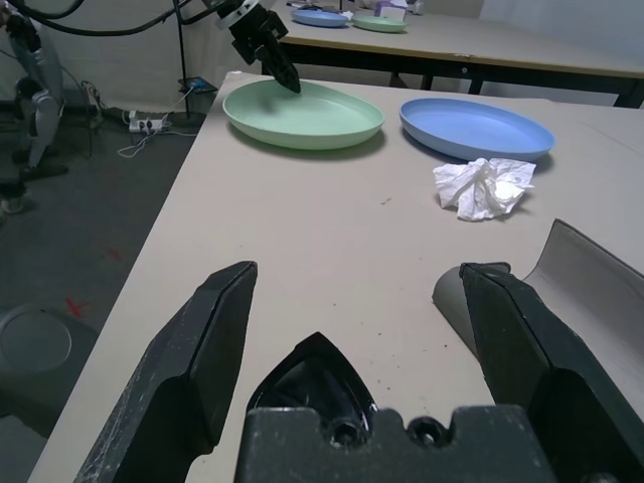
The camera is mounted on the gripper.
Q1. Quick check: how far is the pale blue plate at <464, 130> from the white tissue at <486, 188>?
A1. About 21cm apart.

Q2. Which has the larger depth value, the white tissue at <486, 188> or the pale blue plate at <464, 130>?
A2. The pale blue plate is more distant.

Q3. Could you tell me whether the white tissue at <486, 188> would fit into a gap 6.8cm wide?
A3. yep

